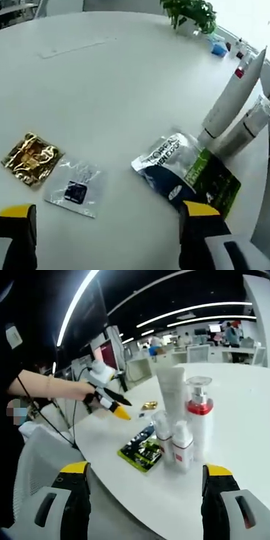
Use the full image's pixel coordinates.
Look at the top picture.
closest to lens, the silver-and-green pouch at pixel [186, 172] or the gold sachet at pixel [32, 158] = the gold sachet
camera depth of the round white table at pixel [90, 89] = 272 mm
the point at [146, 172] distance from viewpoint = 195 mm
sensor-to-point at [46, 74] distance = 272 mm
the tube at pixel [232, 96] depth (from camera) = 174 mm
